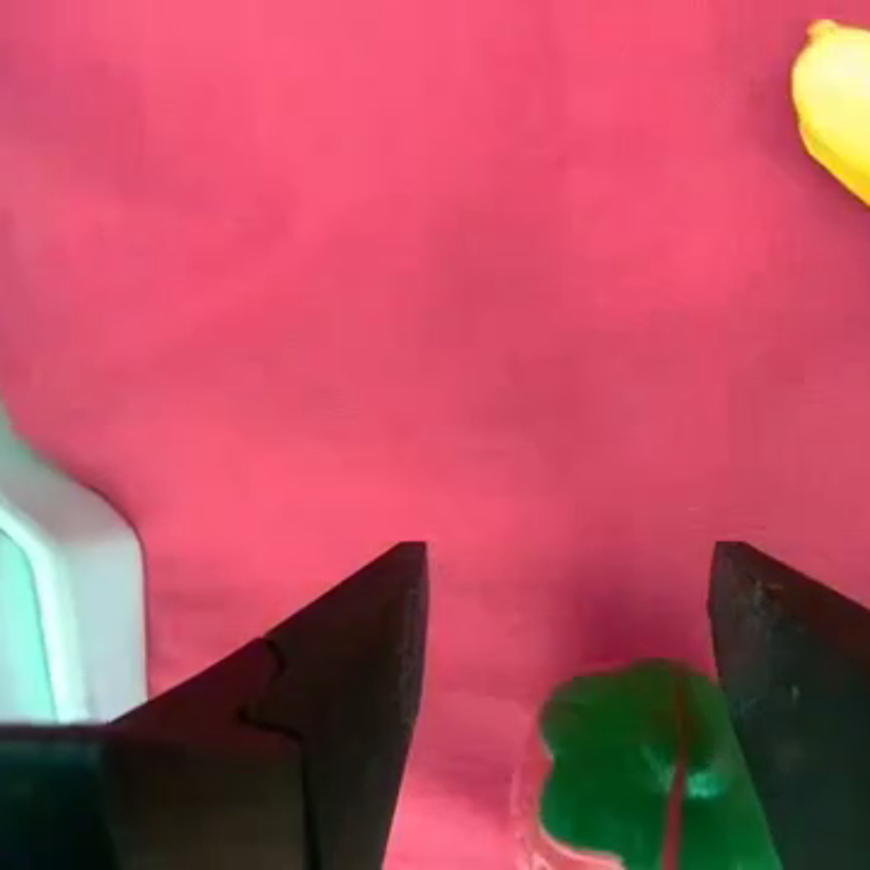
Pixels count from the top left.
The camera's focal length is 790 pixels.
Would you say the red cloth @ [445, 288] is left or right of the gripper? Left, I think.
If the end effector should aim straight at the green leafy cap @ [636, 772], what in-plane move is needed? Needs 0.3 in right and 0.7 in down to point at the green leafy cap @ [636, 772].
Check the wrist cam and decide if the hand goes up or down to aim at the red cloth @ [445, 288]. Move up in the image.
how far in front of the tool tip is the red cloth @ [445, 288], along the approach The red cloth @ [445, 288] is 0.9 in ahead.
